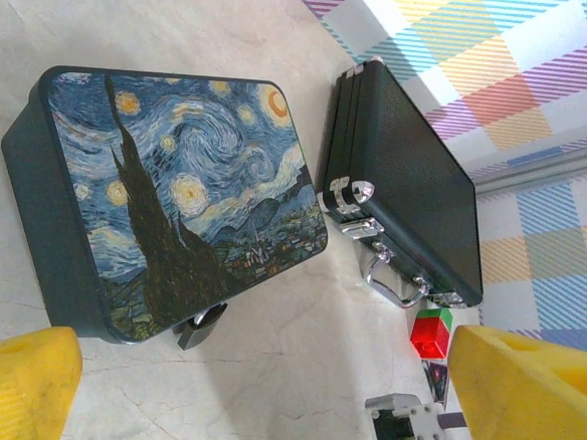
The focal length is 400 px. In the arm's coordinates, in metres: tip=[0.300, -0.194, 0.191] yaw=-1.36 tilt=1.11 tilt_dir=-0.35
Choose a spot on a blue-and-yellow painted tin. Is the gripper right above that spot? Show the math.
Blue-and-yellow painted tin: pixel (176, 199)
Where the gripper would land: (18, 359)
Offset right in the picture ≈ 0.034 m
Offset up in the picture ≈ 0.076 m
Picture right, in the arm's axes = (cos(yaw), sin(yaw)) = (cos(-1.36), sin(-1.36)) = (0.209, -0.978)
Picture up, in the arm's axes = (-sin(yaw), cos(yaw)) = (0.978, 0.209)
Move = offset right × picture right + offset up × picture up = 0.034 × (0.209, -0.978) + 0.076 × (0.978, 0.209) = (0.081, -0.017) m
New position = tip + move = (0.300, -0.194) + (0.081, -0.017) = (0.381, -0.211) m
Length of the move = √(0.081² + (-0.017)²) = 0.083 m
Lined up (within 0.02 m)? 0.083 ≥ 0.02, so no
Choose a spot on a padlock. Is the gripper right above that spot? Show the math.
Padlock: pixel (200, 325)
Where the gripper would land: (18, 359)
Offset right in the picture ≈ 0.090 m
Offset up in the picture ≈ 0.021 m
Picture right, in the arm's axes = (cos(yaw), sin(yaw)) = (cos(-1.36), sin(-1.36)) = (0.209, -0.978)
Picture up, in the arm's axes = (-sin(yaw), cos(yaw)) = (0.978, 0.209)
Move = offset right × picture right + offset up × picture up = 0.090 × (0.209, -0.978) + 0.021 × (0.978, 0.209) = (0.039, -0.084) m
New position = tip + move = (0.300, -0.194) + (0.039, -0.084) = (0.339, -0.278) m
Length of the move = √(0.039² + (-0.084)²) = 0.093 m
Lined up (within 0.02 m)? 0.093 ≥ 0.02, so no
